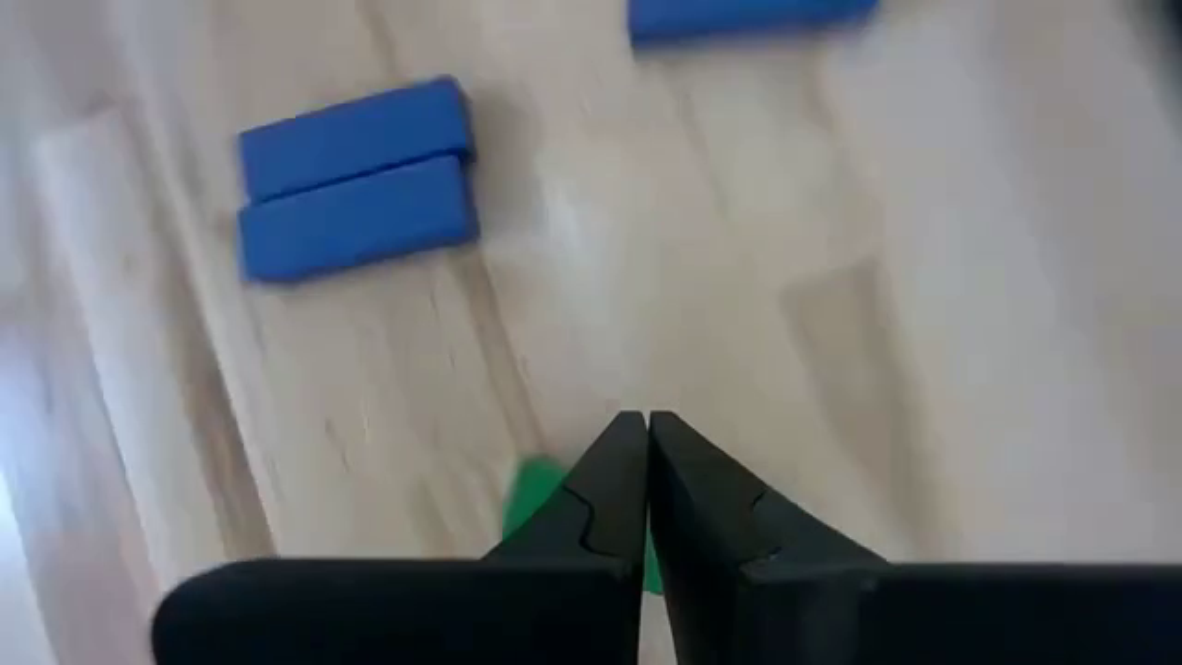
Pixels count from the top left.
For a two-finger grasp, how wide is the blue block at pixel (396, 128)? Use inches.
0.9 inches.
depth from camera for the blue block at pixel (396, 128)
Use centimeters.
18.5 centimeters.
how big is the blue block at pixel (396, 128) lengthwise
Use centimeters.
7.5 centimeters.
